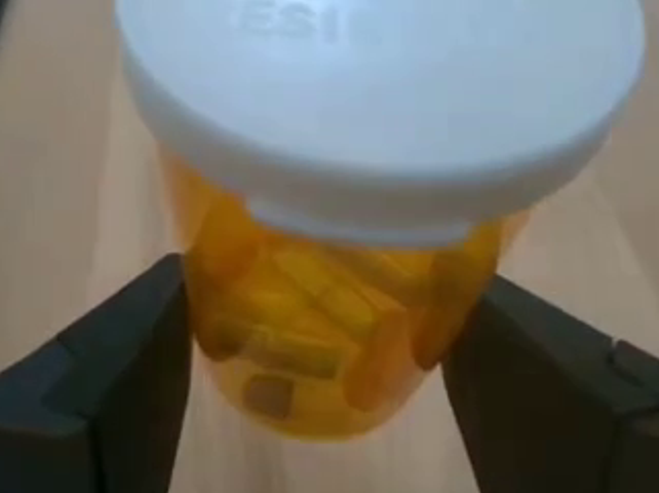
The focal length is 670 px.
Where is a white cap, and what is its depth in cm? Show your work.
Pixel: (380, 19)
Opposite edges: (126, 51), (643, 51)
Size in the image = 643 - 126 = 517 px
Actual size ≈ 4.0 cm
Depth = focal length × actual size / size in the image = 670 × 4.0 / 517 = 5.2 cm
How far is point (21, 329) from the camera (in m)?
0.164
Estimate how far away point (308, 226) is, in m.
0.052
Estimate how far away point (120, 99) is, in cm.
22.0
